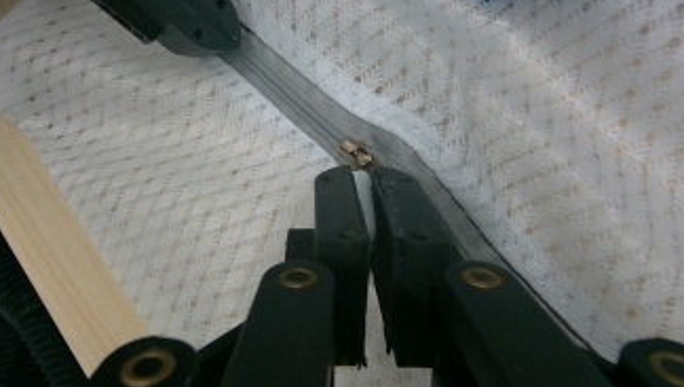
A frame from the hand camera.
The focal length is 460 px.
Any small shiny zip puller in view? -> yep
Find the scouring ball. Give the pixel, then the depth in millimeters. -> no scouring ball in this image
